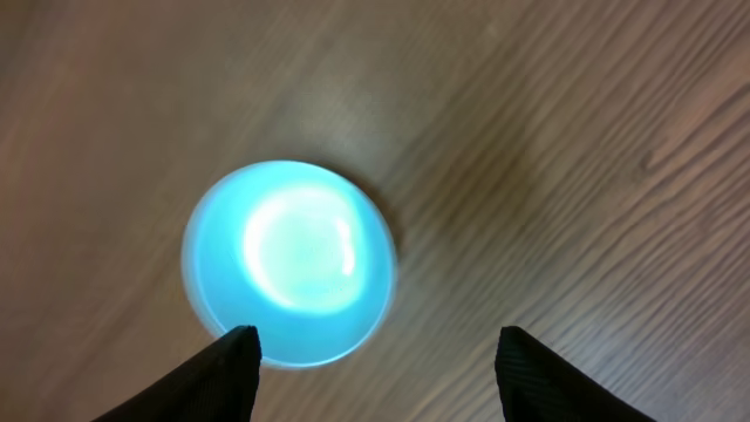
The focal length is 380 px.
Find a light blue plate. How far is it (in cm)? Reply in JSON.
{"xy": [290, 252], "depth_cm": 25.9}
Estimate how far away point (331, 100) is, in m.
0.24
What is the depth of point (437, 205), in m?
0.25
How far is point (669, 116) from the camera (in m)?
0.23
